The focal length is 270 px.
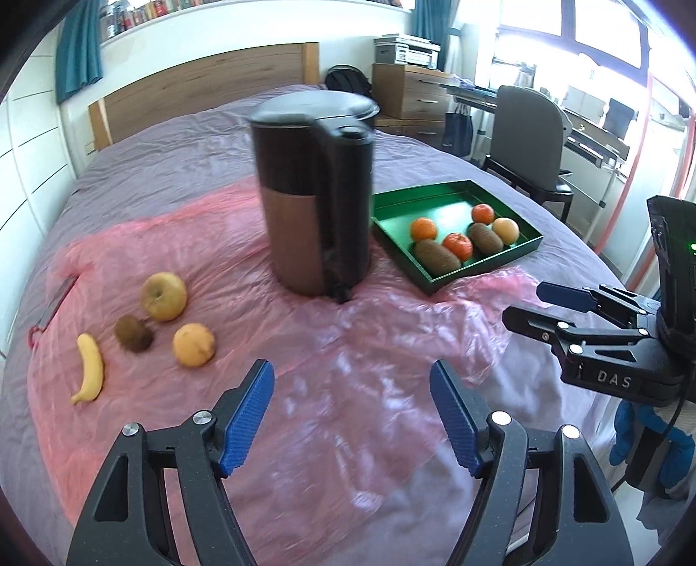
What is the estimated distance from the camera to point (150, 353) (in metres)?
0.271

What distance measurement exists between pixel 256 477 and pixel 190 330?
17.7 cm

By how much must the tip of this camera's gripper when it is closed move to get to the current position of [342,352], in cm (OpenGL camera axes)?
(-0.7, -2.6, -14.5)

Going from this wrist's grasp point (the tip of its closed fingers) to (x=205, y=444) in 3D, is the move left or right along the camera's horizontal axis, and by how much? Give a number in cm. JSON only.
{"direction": "left", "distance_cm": 4.2}

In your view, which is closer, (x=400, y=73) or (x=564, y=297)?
(x=564, y=297)

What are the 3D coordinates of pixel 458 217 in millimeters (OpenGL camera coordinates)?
(210, 145, -465)

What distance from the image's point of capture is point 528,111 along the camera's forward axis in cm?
75.1

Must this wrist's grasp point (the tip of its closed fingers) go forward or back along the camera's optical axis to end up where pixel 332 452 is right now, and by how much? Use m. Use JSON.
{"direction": "forward", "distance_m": 0.074}

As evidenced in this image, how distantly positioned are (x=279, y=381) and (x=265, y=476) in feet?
0.319

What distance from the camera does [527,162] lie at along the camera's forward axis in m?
0.915

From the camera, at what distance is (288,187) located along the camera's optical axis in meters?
0.234

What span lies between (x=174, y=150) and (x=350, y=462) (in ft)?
4.120

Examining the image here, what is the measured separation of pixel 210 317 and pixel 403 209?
0.375m

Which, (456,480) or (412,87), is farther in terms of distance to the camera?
(412,87)

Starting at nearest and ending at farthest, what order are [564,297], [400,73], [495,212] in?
[564,297] → [495,212] → [400,73]

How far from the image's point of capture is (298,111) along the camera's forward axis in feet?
0.616

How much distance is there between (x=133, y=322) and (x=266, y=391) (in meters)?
0.304

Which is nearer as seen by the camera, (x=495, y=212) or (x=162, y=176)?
(x=495, y=212)

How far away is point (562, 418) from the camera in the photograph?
211 mm

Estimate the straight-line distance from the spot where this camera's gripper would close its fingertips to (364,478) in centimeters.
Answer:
13.6

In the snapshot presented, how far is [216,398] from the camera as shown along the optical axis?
235 millimetres

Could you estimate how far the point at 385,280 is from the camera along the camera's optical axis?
355 mm

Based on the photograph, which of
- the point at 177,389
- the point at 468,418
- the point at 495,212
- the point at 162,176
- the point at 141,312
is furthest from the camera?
the point at 162,176

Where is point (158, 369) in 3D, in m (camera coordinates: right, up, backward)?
(-0.231, -0.091, -0.255)

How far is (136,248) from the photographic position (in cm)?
36.9

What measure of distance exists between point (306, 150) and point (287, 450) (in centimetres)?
25.9

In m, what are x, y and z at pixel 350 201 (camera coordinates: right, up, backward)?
(0.001, 0.068, -0.187)
